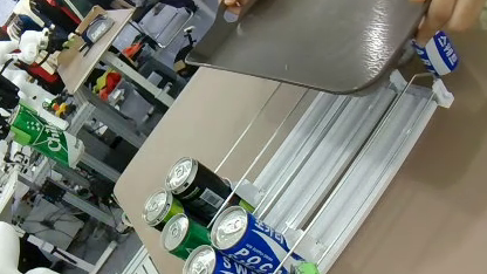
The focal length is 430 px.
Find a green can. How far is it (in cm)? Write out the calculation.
Pixel: (160, 206)
Edges: (147, 223), (173, 197)
Size in pixels = sqrt((173 - 147)^2 + (223 - 197)^2) = 37 px
Real size: about 5.1 cm
Distance from the camera = focal length * real size / size in pixels = 430 * 5.1 / 37 = 59.3 cm
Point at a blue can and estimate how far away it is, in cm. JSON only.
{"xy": [439, 56], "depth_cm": 48.4}
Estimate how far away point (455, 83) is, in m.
0.484
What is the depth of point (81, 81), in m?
2.252
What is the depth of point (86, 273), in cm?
301.7
